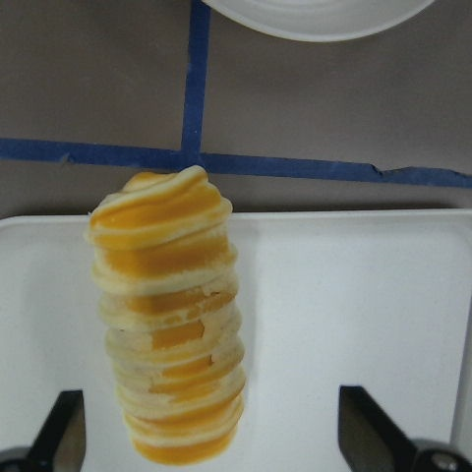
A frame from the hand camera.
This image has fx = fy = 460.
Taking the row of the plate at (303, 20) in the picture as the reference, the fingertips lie below it.
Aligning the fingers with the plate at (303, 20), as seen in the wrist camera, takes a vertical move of 153 mm up.
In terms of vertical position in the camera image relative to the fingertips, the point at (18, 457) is further down.
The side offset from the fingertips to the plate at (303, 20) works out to 49 mm to the right.
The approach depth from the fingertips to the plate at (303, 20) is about 74 mm.
